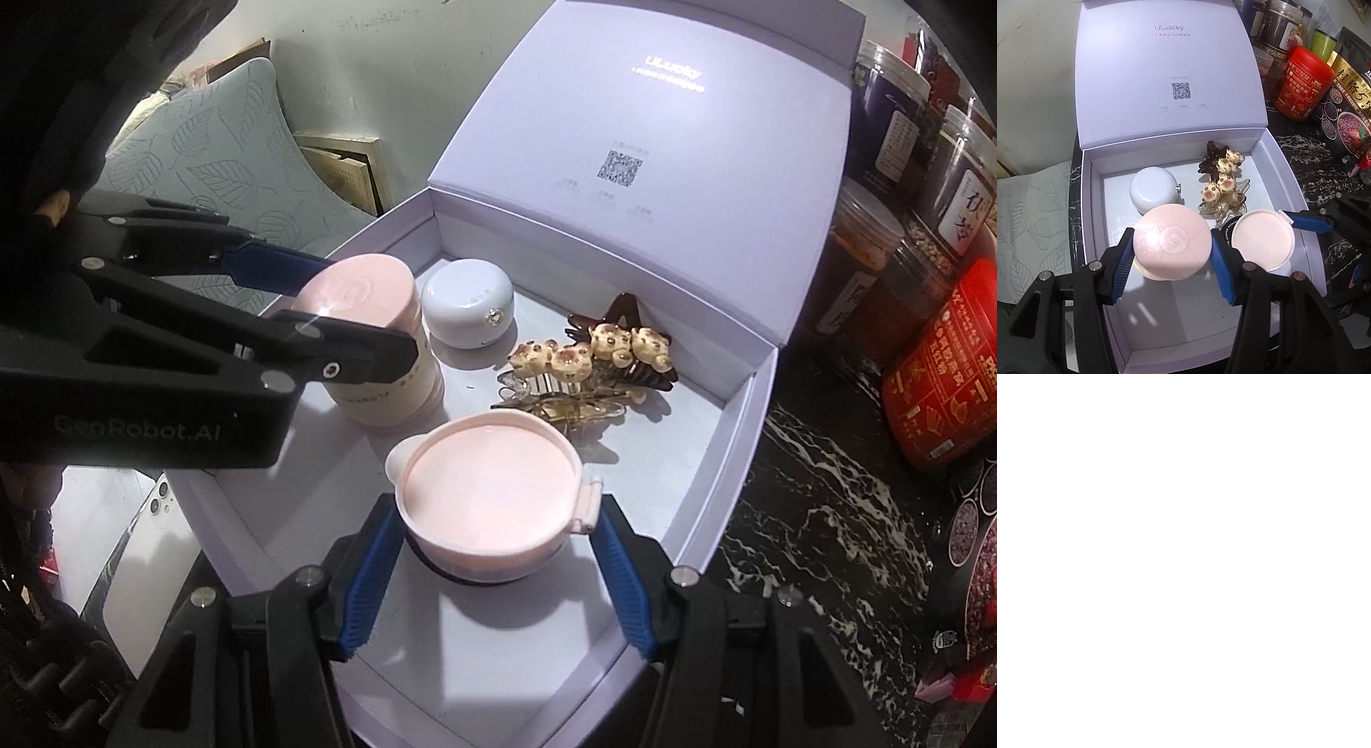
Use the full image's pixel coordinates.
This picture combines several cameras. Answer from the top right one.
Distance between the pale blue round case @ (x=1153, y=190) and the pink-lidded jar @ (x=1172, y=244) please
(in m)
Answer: It's about 0.075 metres.
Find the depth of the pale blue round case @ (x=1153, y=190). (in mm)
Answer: The depth is 169 millimetres.
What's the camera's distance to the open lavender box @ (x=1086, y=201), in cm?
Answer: Close to 14.7 centimetres.
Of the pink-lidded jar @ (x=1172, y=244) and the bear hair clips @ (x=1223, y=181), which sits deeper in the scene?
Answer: The bear hair clips is the farther one.
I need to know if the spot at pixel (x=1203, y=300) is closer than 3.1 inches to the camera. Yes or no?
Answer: No
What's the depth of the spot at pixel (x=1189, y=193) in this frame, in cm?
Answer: Close to 21.2 centimetres.
